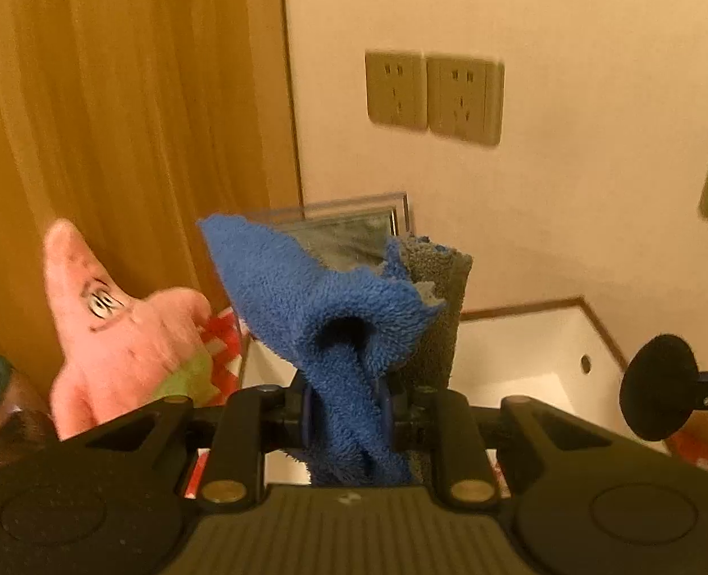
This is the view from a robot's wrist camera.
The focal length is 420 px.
1. Estimate depth: the surface at <532, 20>. Reply in plain English.
Maybe 0.306 m.
2. please estimate depth for the surface at <545, 237>
Reply in plain English.
Roughly 0.410 m.
3. does the surface at <493, 3> exceed 0.5 m in distance from the camera
Write 1 for yes and 0 for no.
0
4. Tell me which of the surface at <532, 263> and the surface at <660, 312> sits nearer to the lens. Reply in plain English.
The surface at <660, 312> is closer to the camera.
